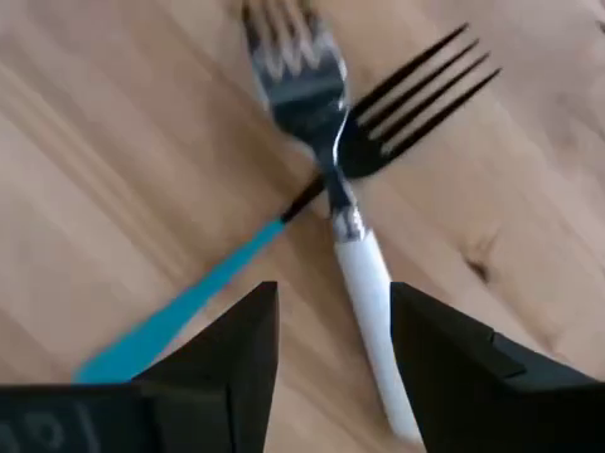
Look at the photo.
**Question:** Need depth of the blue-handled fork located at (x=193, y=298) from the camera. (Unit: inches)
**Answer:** Roughly 5.6in.

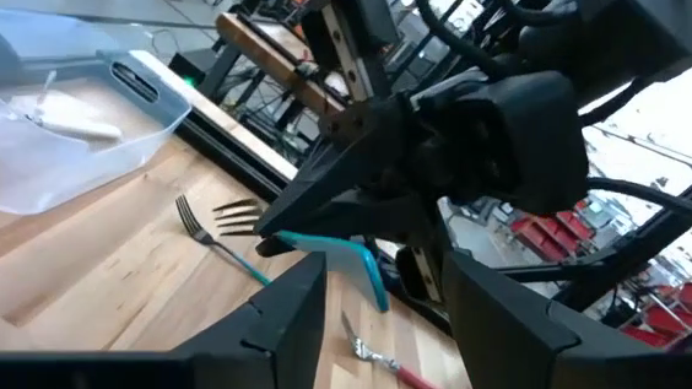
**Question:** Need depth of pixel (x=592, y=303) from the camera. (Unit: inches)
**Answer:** Roughly 23.1in.

